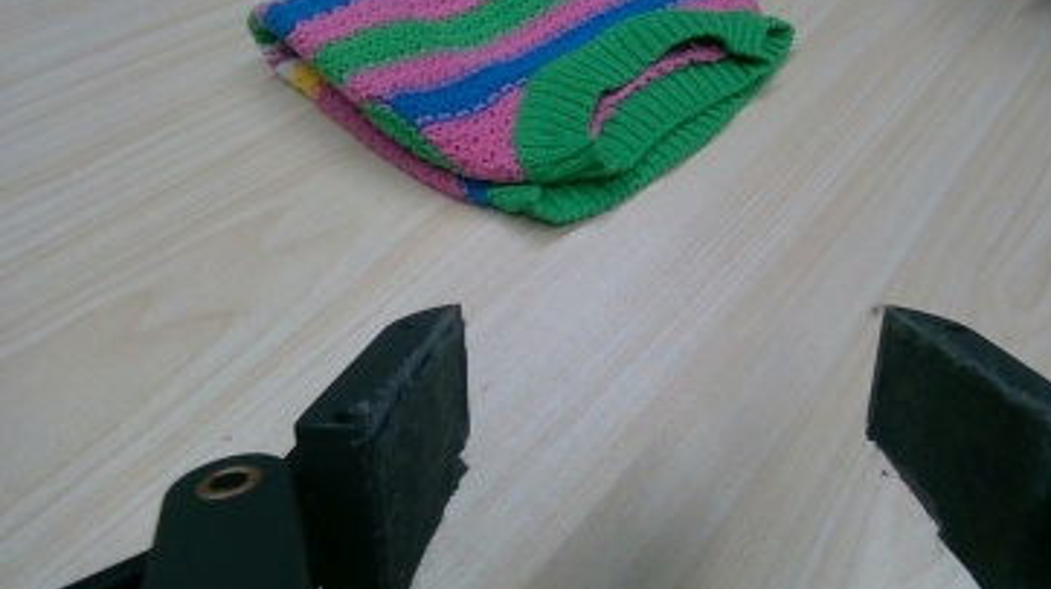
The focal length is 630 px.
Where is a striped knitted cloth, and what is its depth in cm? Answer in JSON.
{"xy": [532, 76], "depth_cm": 20.6}
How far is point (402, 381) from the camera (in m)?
0.076
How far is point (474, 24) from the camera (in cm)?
22.4
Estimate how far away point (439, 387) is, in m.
0.087
